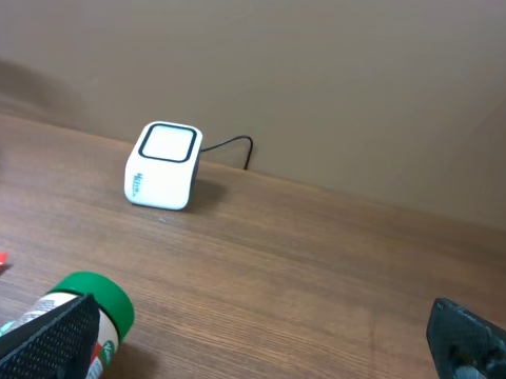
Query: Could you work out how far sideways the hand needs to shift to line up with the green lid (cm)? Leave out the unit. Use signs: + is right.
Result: -13.1
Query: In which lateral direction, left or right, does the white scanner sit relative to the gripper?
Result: left
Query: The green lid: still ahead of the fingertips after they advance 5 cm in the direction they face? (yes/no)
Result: Yes.
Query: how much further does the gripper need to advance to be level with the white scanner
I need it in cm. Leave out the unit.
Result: 36.2
